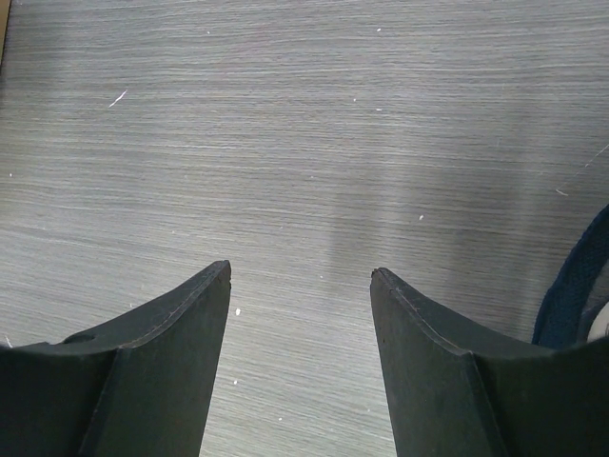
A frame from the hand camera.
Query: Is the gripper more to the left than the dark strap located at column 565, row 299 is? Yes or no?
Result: Yes
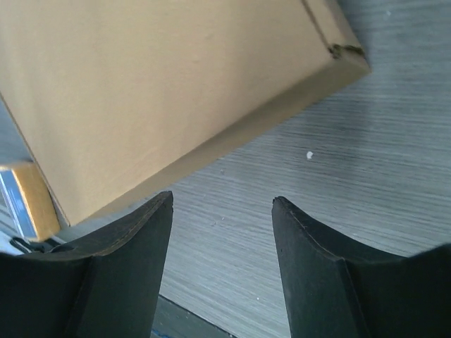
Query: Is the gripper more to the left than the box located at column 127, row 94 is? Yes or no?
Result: No
